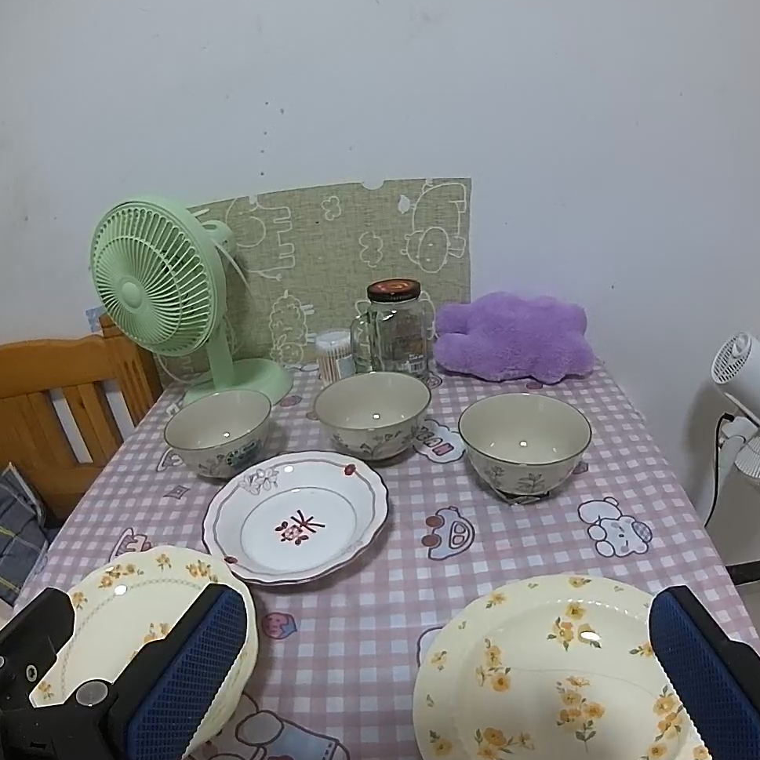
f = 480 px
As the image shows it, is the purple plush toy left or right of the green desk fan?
right

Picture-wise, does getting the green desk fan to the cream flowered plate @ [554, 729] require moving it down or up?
down

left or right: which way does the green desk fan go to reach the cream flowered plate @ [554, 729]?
right

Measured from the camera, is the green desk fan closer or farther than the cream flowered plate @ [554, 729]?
farther

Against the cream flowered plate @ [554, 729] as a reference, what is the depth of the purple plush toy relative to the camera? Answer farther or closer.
farther

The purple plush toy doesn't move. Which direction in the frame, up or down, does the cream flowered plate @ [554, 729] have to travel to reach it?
up

